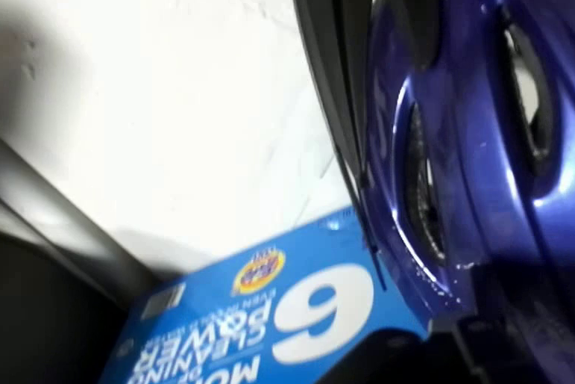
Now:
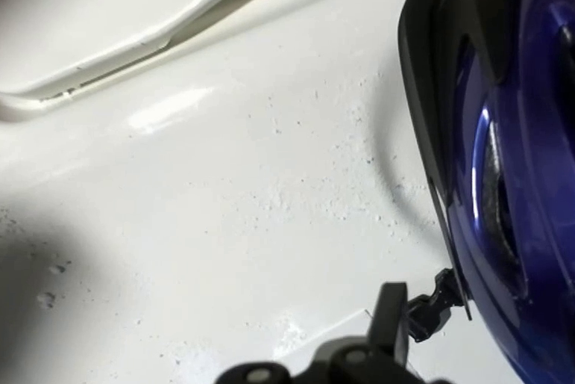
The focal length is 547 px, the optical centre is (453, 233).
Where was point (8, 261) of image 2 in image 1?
out of view
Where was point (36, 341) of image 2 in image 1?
[28, 103]
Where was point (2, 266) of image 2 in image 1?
out of view
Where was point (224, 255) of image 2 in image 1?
[148, 36]
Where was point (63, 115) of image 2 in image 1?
out of view
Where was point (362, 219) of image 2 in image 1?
[245, 5]
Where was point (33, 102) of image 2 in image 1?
out of view
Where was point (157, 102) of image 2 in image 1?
out of view
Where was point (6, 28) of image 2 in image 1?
out of view
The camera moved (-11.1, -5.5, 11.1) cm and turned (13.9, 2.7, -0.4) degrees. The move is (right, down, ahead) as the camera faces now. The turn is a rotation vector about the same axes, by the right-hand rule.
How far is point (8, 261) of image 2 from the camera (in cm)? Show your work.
Same point in image 1: out of view, so can't triangulate
Depth by eye ≈ 26.0 cm
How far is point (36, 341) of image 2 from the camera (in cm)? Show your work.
Same point in image 1: (28, 103)
Lens distortion: small
Without the rotation = (28, 103) rotated by (-13.9, -2.7, 0.4) degrees = (-1, 233)
Parallax in y = 233 − 341 = -108 px
Pixels from centre = 233 − 233 = 0 px
Depth = (focal length × move down − pixels from centre × move ahead) ÷ parallax = (547 × (-5.5) − 0 × 11.1) ÷ (-108) = (-3008.5 − 0) ÷ (-108) = -3008.5 ÷ (-108) = 27.9 cm
